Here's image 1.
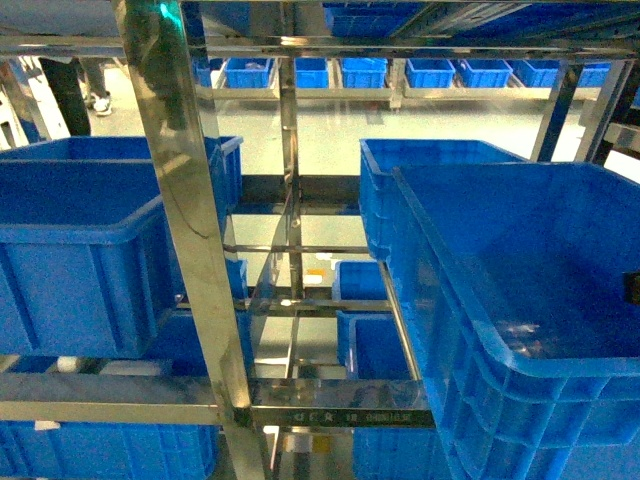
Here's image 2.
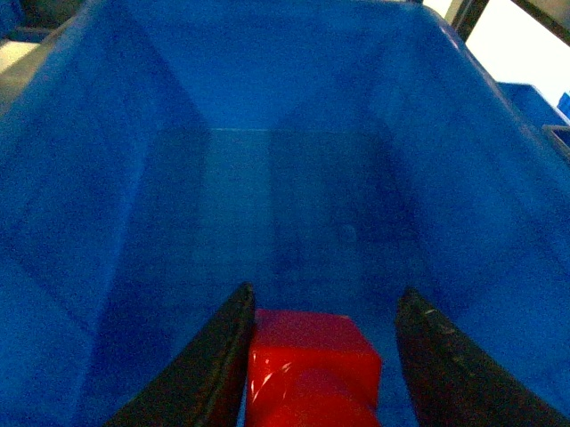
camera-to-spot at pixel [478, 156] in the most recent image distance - 28 cm.
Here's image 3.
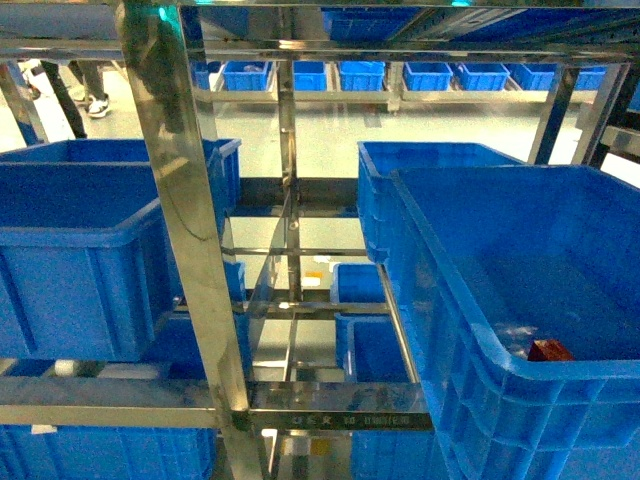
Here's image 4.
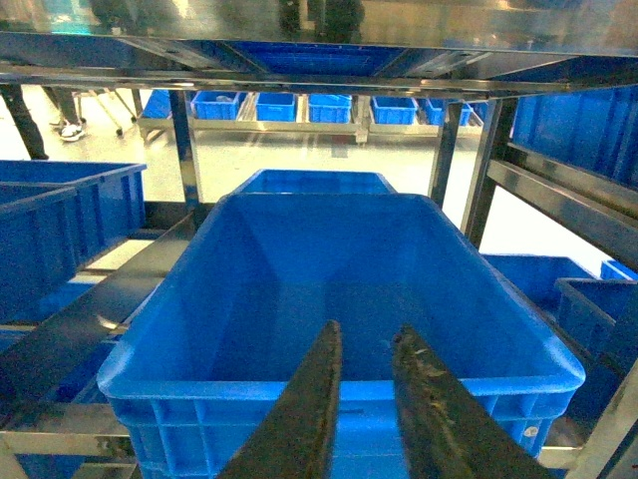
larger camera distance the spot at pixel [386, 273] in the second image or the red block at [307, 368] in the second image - The spot at pixel [386, 273] in the second image.
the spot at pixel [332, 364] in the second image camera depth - 8 cm.
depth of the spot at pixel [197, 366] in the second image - 7 cm.
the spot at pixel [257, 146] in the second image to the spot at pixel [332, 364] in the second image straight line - 39 cm.
